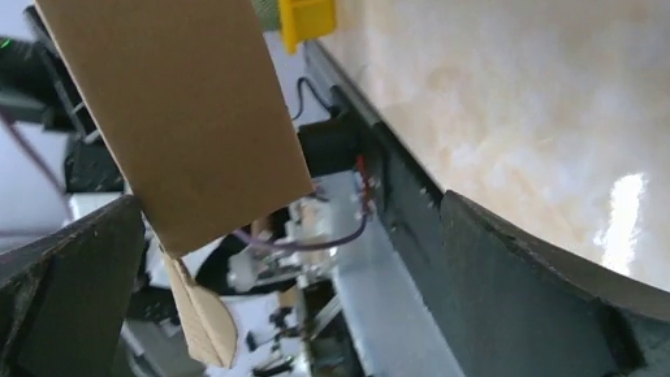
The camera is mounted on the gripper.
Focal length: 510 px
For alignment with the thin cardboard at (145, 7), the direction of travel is left.
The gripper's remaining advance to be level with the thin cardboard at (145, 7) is 0.025 meters.
